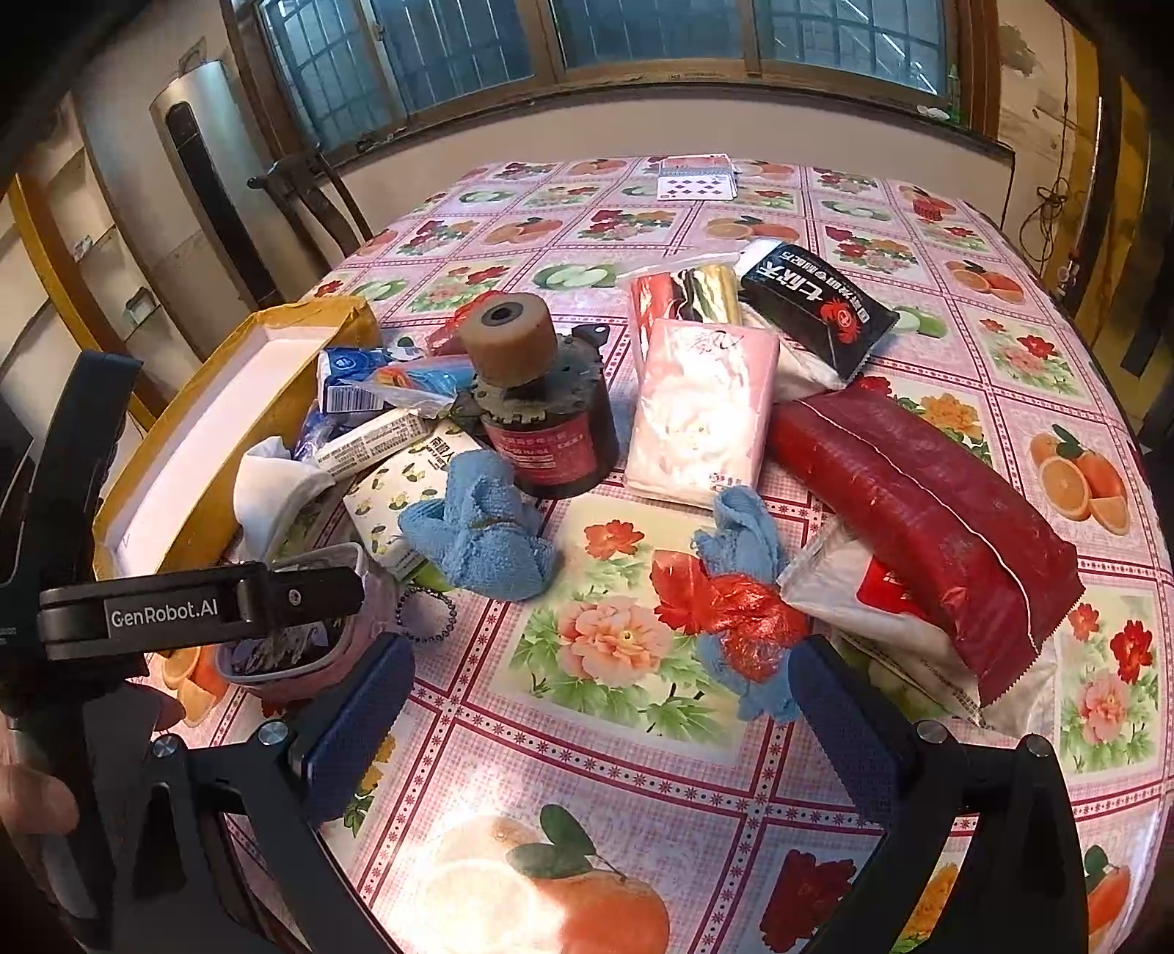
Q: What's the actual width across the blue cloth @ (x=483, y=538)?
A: 5.8 cm
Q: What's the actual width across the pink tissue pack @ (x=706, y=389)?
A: 5.5 cm
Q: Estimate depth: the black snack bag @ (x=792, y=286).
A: 23.0 cm
